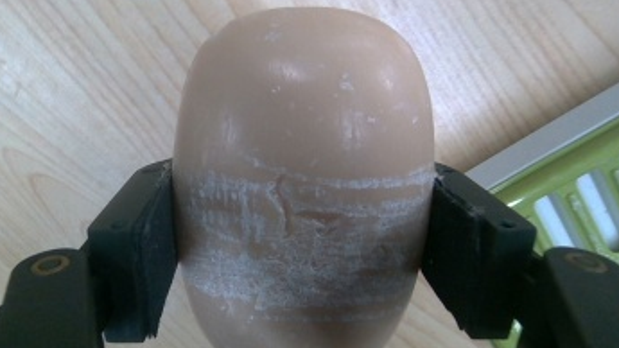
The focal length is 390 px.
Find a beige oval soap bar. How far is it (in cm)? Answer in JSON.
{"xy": [302, 162], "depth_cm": 7.2}
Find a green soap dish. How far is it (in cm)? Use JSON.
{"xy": [569, 176], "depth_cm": 12.0}
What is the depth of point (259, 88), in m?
0.07
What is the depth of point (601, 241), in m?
0.16
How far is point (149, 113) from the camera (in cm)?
15.7
